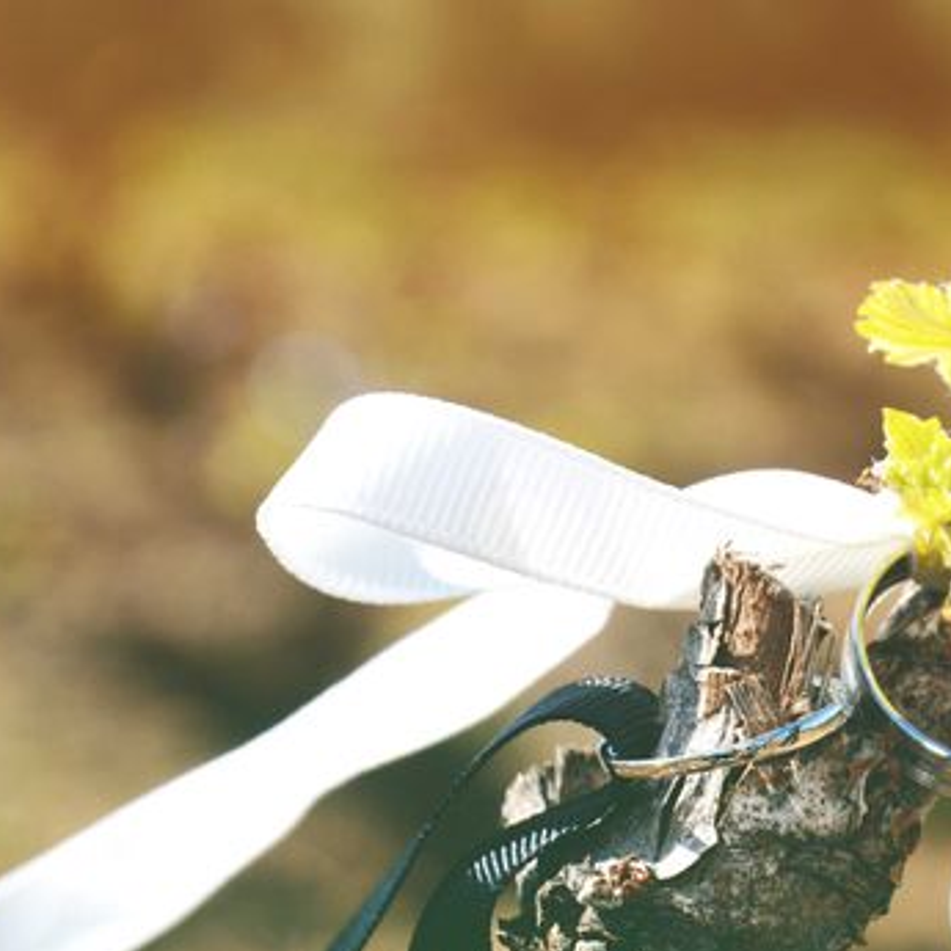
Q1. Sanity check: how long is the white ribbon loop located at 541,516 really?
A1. 5 cm

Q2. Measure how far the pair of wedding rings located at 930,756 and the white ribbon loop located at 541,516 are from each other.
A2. 3 cm

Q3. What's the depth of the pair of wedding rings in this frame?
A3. 18 cm

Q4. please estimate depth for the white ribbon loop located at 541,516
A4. 19 cm

